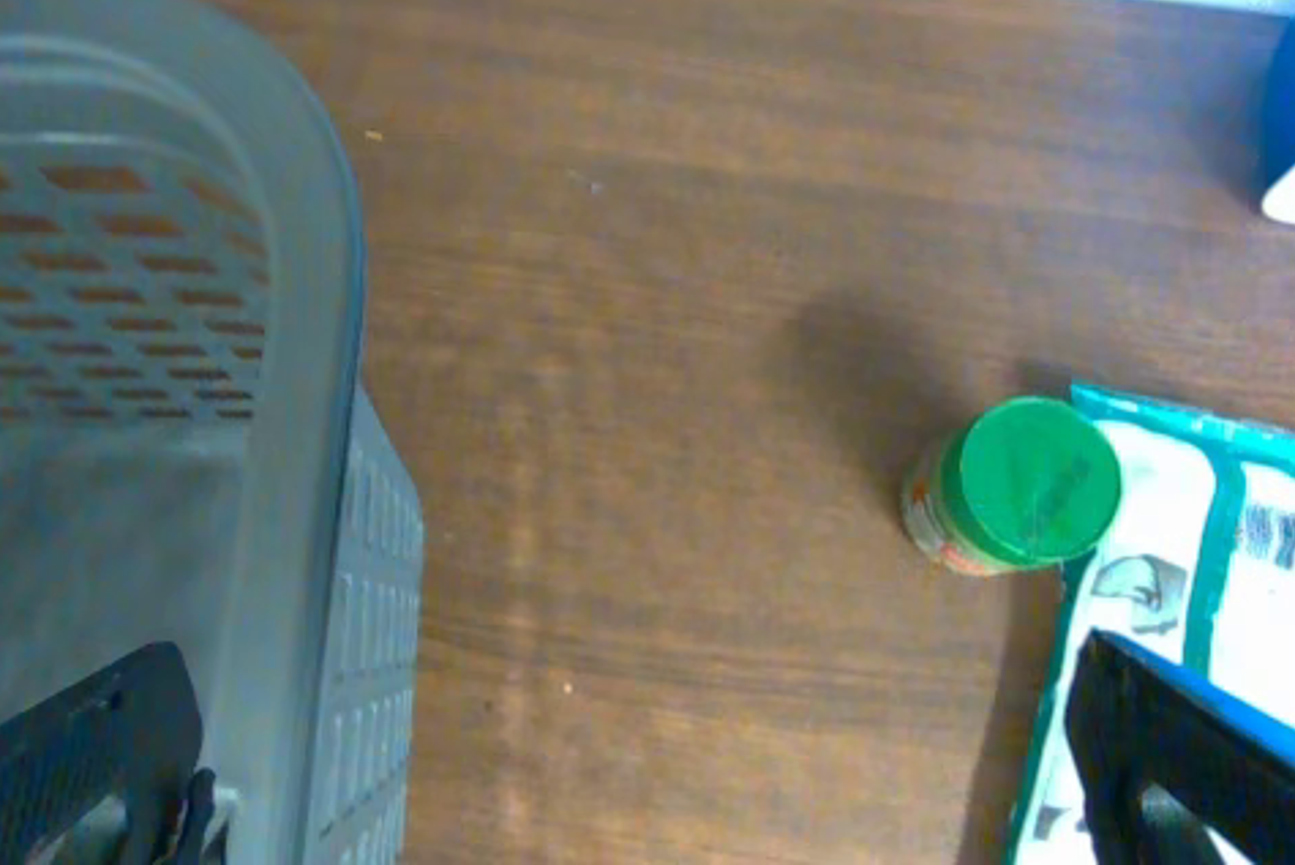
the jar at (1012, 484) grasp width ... 6.3 centimetres.
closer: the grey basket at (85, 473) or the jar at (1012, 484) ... The jar.
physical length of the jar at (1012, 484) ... 9.1 centimetres.
